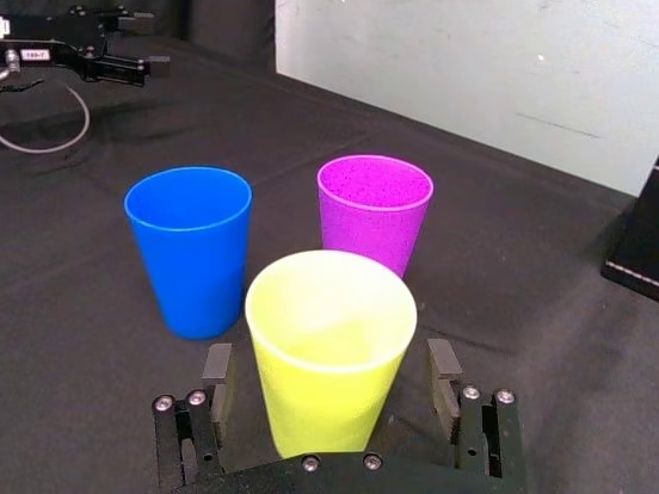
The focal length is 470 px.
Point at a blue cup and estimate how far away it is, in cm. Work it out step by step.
Position in the image: (188, 212)
Edges: (188, 167), (188, 338)
Apparent size = 338 - 167 = 171 px
Actual size ≈ 9.5 cm
Depth = focal length × actual size / apparent size = 470 × 9.5 / 171 = 26.1 cm
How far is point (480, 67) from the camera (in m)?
0.751
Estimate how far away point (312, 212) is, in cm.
38.3
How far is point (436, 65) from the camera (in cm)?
80.9
